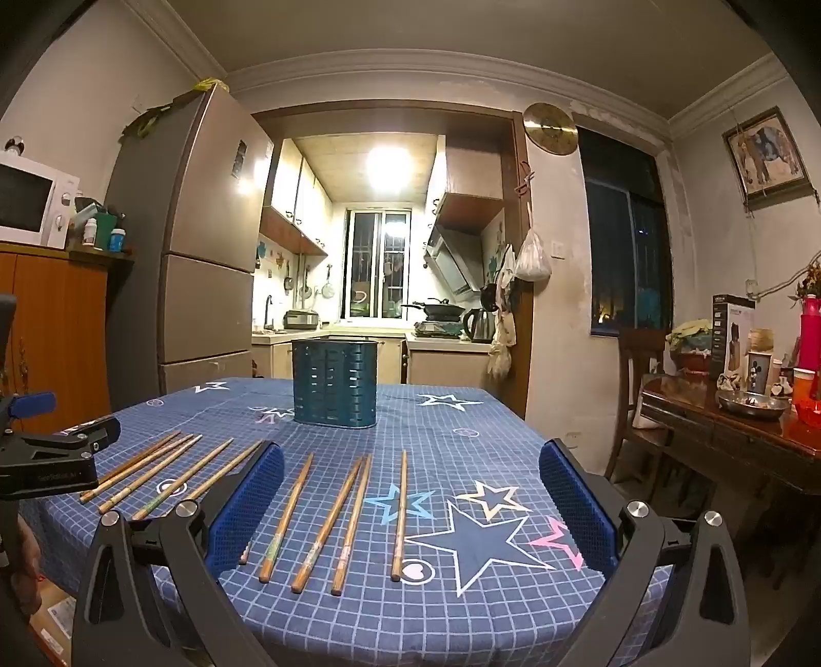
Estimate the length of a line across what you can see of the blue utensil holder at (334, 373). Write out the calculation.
True size: about 14.0 cm
Opposite edges: (293, 382), (376, 383)
Size in the image = sqrt((376 - 293)^2 + (383 - 382)^2) = 83 px
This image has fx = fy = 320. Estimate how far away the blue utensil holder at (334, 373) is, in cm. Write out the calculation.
Distance = focal length * true size / size in the image = 320 * 14.0 / 83 = 54.0 cm
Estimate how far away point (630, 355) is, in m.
1.456
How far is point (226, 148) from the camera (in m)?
0.885
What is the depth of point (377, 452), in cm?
40.3
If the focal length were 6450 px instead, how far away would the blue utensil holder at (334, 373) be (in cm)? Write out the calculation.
Distance = focal length * true size / size in the image = 6450 * 14.0 / 83 = 1088.0 cm
